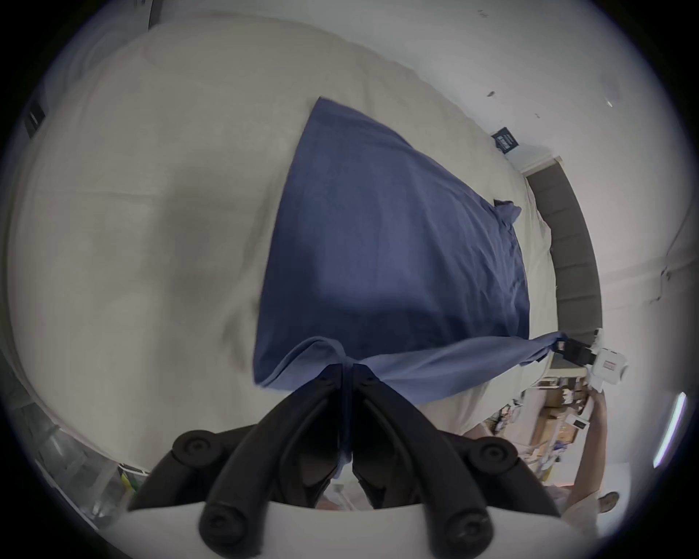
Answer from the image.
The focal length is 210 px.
<question>Compare the depth of the point at 358,275 and the point at 416,282. Which is farther?</question>
<answer>the point at 416,282</answer>
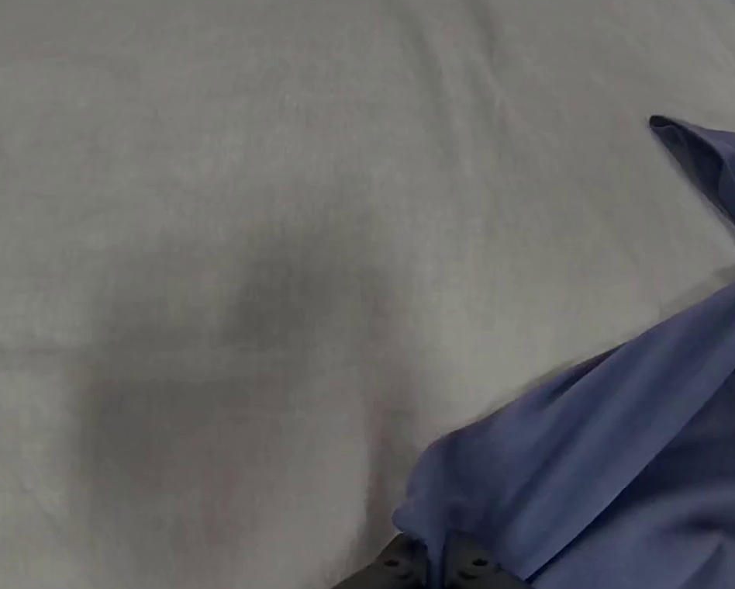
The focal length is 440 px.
<question>Compare the depth of the point at 696,275 and the point at 152,396. Which is farther?</question>
<answer>the point at 696,275</answer>
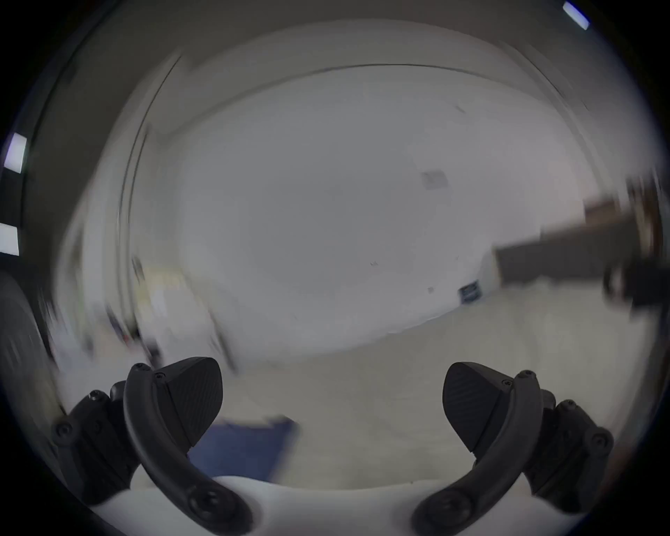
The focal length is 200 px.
<question>Compare the depth of the point at 321,415 and the point at 273,144. Which is farther?</question>
<answer>the point at 273,144</answer>
